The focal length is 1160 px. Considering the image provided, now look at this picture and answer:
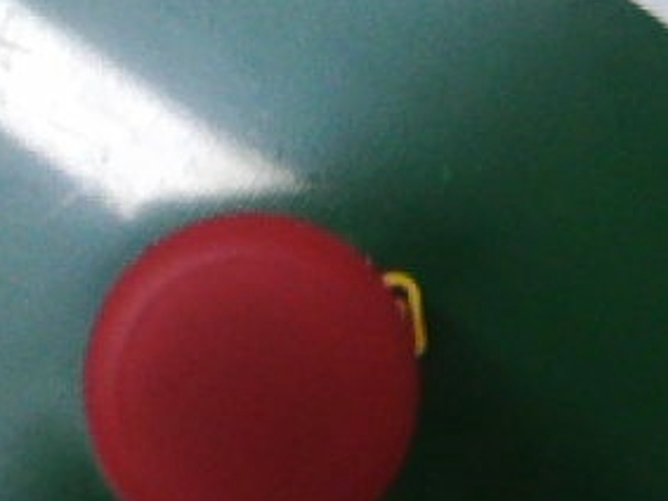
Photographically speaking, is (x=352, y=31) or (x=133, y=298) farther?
(x=352, y=31)

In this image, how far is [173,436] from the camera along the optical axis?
142 mm

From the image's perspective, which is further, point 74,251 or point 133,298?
point 74,251

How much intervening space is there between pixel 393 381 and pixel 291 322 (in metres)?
0.015

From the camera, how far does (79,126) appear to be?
0.200 meters

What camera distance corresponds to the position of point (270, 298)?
0.466 feet

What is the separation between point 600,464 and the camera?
0.680 feet

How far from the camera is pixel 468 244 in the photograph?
0.673ft

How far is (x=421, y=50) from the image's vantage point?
0.670ft

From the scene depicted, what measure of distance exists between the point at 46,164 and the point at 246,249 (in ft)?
0.232

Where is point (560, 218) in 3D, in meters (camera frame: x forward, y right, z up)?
(0.206, 0.038, 0.005)

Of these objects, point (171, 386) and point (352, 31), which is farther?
point (352, 31)

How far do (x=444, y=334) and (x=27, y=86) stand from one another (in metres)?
0.085

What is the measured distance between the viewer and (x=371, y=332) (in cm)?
14.5

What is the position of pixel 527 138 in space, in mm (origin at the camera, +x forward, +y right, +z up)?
(206, 33, 19)

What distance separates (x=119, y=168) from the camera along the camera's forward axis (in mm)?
201

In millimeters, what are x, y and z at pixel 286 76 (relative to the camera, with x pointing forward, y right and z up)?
(203, -8, 30)

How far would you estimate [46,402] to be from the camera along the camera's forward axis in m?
0.200

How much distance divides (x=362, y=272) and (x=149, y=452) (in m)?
0.035

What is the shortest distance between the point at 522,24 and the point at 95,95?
2.91 inches
